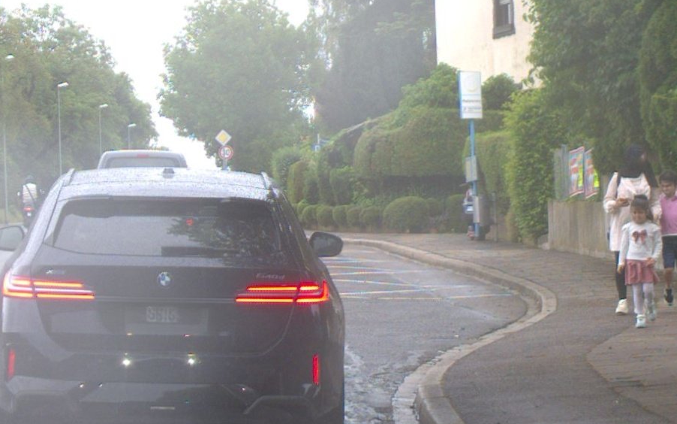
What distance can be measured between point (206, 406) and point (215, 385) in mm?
118

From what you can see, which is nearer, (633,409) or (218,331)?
(218,331)

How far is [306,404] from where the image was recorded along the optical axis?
484 inches

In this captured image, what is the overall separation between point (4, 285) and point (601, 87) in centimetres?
2695

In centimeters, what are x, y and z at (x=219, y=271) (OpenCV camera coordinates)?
(-57, 28, 1239)

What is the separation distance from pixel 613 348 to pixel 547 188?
81.5 ft

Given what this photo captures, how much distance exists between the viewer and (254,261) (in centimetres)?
1236

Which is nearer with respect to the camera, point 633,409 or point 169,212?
point 169,212

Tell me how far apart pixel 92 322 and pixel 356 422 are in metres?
1.35

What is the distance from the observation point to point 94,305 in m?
12.3

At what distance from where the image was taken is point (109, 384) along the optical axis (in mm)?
12246

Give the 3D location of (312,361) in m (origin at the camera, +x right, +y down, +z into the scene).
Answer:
(-0.12, 0.71, 12.32)

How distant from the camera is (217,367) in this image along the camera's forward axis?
12.3m

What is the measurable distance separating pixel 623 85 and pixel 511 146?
15.6m

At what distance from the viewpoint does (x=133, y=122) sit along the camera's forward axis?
12.2 meters

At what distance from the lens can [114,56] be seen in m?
12.3

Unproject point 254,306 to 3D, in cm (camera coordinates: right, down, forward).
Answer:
(-40, 45, 1235)

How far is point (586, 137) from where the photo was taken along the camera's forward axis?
147 feet

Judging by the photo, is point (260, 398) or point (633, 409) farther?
point (633, 409)

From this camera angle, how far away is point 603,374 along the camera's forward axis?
17693mm

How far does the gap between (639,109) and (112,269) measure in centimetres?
2134
